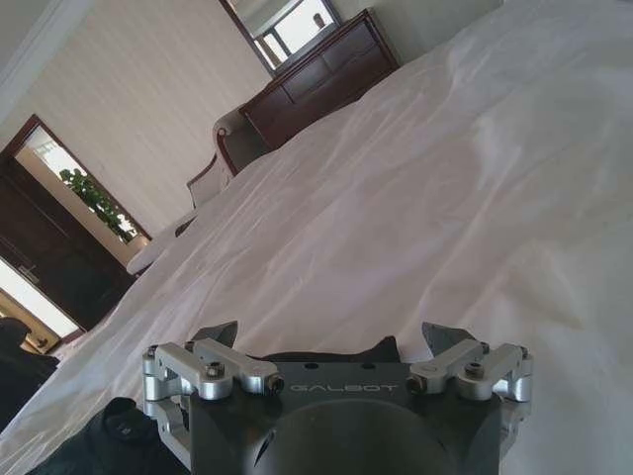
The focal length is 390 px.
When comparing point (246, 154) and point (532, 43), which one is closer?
point (532, 43)

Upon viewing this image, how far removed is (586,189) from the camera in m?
0.263

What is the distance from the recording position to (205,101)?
11.476ft

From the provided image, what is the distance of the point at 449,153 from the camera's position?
0.446 m

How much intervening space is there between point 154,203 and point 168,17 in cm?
184.1

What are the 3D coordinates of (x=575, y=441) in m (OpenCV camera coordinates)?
(0.105, 0.080, 0.153)

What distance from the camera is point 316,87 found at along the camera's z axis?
9.062 feet

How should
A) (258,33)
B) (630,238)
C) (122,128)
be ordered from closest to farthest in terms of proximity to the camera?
1. (630,238)
2. (258,33)
3. (122,128)

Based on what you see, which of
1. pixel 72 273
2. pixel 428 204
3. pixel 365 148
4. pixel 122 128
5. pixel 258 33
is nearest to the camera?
pixel 428 204

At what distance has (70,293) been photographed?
4.361 meters

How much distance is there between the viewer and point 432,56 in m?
1.073

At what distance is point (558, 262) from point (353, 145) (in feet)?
1.876

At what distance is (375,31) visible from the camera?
250.4 cm

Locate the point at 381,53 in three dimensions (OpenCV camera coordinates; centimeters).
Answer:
(46.3, -124.6, 256.5)

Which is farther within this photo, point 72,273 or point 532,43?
point 72,273

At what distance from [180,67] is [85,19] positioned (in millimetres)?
903

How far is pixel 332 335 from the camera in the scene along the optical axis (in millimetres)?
317

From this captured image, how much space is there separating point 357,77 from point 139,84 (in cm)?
210.6

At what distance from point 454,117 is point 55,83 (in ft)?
14.277

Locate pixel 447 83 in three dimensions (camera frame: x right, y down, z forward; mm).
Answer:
(247, -286, 699)

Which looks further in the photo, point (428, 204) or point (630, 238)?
point (428, 204)

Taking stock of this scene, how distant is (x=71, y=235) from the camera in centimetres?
460.2

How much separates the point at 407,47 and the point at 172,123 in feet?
7.264
